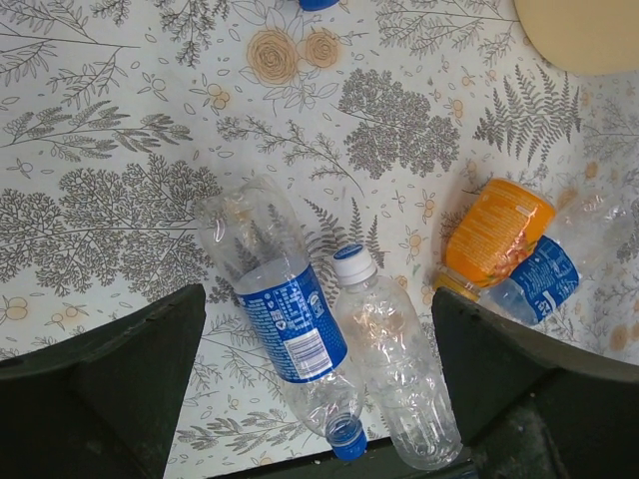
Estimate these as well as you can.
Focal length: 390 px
With the blue-labelled bottle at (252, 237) fixed, is moving the gripper to the right what it would take to align them?
a) No
b) Yes
-> a)
Is the blue cap at (353, 449) placed to the right of the hand?
a) No
b) Yes
-> b)
In the photo, is the white cap at (353, 264) right or left of the blue-labelled bottle?
a) left
b) right
-> b)
i'm wondering: would 4 centimetres forward leave the fingertips short of the white cap at (353, 264)?
a) Yes
b) No
-> a)
Relative to the photo, should the white cap at (353, 264) be pushed down or up so it arrives at the blue cap at (353, 449)?
a) down
b) up
-> a)
